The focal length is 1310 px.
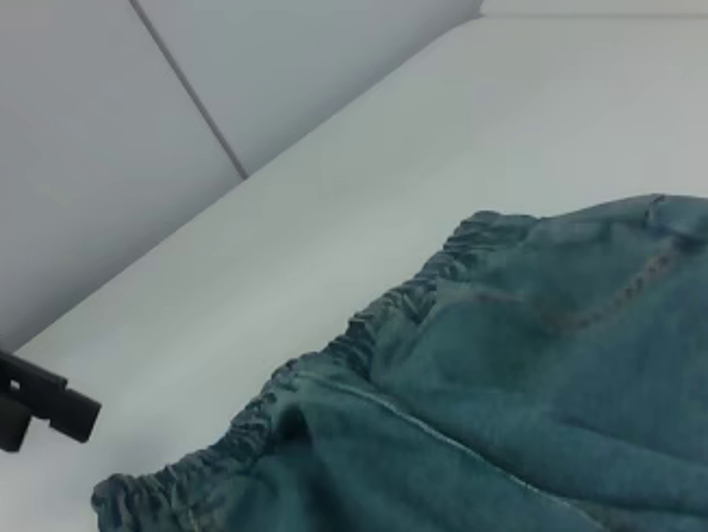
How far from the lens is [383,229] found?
718 millimetres

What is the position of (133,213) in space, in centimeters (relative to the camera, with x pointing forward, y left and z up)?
(89.9, 15.1, 3.6)

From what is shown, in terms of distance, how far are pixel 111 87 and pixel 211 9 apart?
0.085 m

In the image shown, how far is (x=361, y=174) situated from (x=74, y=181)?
0.670 feet

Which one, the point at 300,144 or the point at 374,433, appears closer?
the point at 374,433

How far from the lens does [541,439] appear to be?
0.417 metres

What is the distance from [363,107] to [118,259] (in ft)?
0.654

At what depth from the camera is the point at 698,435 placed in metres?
0.420

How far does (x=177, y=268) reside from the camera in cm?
84.0

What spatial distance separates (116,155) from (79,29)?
8.7 centimetres

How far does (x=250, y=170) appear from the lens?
924 mm

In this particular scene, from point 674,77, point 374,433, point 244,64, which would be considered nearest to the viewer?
point 374,433

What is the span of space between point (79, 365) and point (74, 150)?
0.159 meters

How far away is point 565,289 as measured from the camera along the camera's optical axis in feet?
1.684

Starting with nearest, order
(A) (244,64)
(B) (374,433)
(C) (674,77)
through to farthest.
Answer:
(B) (374,433), (C) (674,77), (A) (244,64)

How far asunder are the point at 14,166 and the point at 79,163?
43 millimetres

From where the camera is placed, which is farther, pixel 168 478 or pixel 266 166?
pixel 266 166

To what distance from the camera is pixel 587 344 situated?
18.96 inches

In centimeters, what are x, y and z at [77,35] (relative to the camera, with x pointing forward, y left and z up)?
(84.5, 17.8, 14.8)

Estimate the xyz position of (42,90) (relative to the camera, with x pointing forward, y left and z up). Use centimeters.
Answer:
(84.5, 20.1, 11.4)

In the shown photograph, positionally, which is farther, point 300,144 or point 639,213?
point 300,144

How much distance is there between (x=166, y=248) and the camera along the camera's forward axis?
0.889m

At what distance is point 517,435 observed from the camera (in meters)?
0.426
